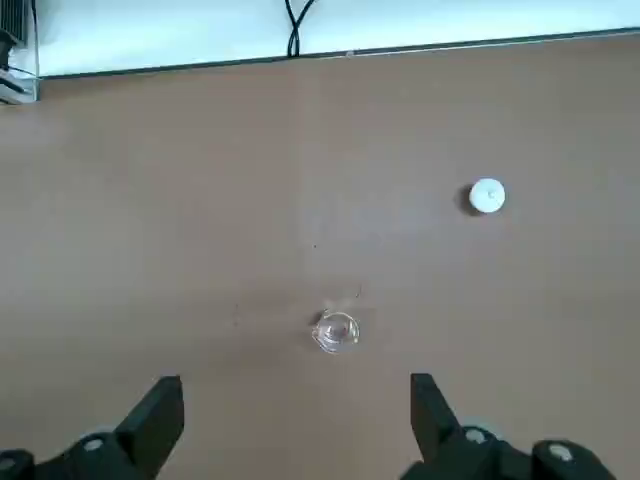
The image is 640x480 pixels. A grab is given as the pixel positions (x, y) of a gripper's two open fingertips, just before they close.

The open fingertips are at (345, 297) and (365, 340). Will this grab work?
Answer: No

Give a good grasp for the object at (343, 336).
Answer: [[306, 330], [364, 326]]

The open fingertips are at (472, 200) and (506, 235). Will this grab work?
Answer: No

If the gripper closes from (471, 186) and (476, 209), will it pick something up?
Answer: No

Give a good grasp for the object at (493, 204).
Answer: [[473, 176], [490, 218]]

